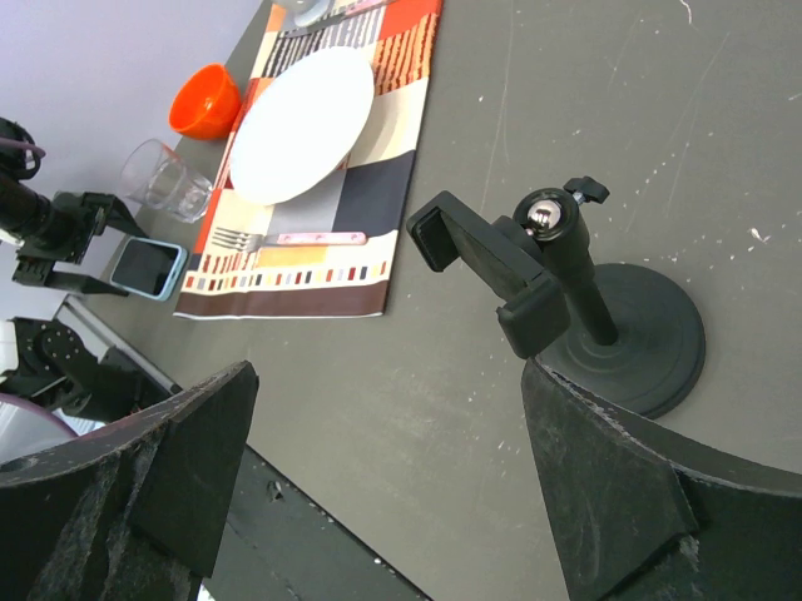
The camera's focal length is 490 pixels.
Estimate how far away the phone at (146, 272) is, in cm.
66.2
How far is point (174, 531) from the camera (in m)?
0.09
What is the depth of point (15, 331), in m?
0.47
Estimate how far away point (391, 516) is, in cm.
37.2
